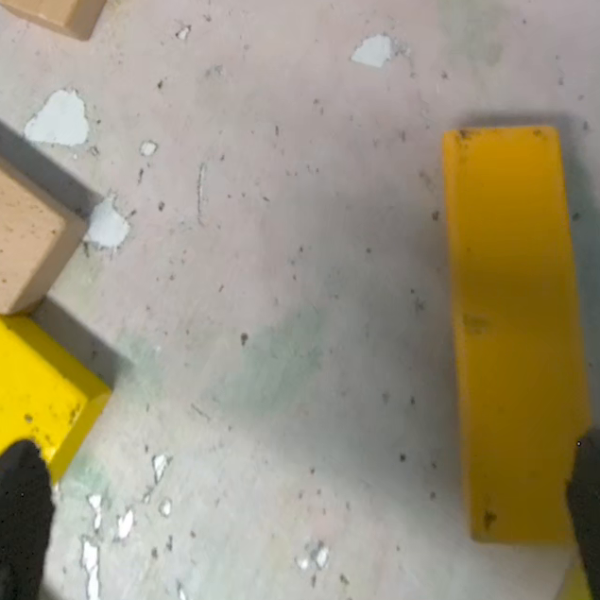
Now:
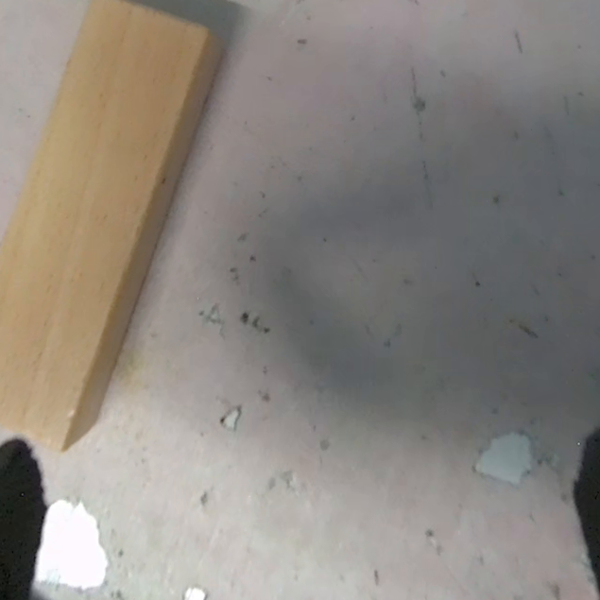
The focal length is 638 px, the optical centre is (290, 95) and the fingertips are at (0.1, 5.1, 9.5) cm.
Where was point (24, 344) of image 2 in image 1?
out of view
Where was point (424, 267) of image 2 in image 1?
out of view
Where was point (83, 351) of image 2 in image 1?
out of view
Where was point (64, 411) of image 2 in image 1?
[67, 1]
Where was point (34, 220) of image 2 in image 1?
out of view
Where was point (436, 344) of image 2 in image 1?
out of view
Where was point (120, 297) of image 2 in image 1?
out of view
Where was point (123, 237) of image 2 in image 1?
out of view
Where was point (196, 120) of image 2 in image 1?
out of view
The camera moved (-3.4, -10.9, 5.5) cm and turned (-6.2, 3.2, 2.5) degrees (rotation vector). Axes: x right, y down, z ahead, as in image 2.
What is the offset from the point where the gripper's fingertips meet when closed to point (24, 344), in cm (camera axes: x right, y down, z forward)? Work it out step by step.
In image 1: out of view, so can't triangulate
Depth ≈ 14.3 cm
Right of the camera ≈ -6.0 cm
Down from the camera ≈ 5.2 cm
From the fingertips = (right, down, depth) − fingertips = (-6.0, 5.2, 14.3) − (0.1, 5.1, 9.5) = (-6.1, 0.1, 4.8) cm
If I closed now, would that point be between the fingertips? no
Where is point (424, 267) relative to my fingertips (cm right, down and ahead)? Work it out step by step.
In image 1: out of view, so can't triangulate
Depth ≈ 14.7 cm
Right of the camera ≈ 3.1 cm
Down from the camera ≈ 3.7 cm
From the fingertips = (right, down, depth) − fingertips = (3.1, 3.7, 14.7) − (0.1, 5.1, 9.5) = (3.0, -1.4, 5.2) cm
If I closed now, would that point be between the fingertips? no
